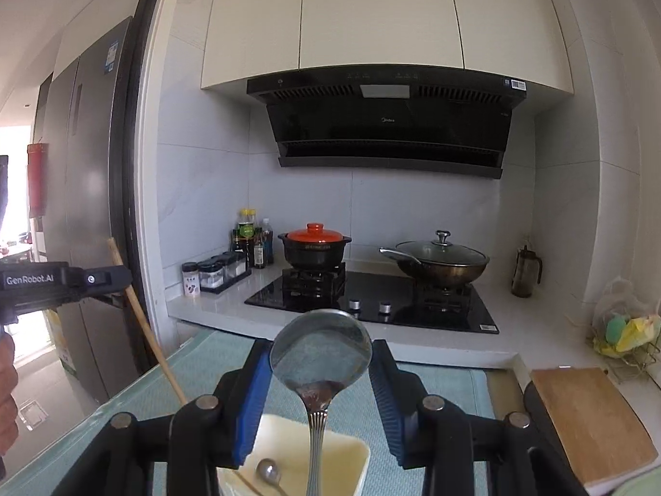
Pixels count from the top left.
**What is the camera-frame offset (left/right, up/down, forward/back) of the red-lidded pot at pixel 314,248 relative to the metal spoon at pixel 322,352?**
Left 2 cm, up 9 cm, forward 82 cm

**If the gripper fingers can only open to 50 cm, is the red-lidded pot at pixel 314,248 narrow enough to fit between them? Answer yes or no.**
Yes

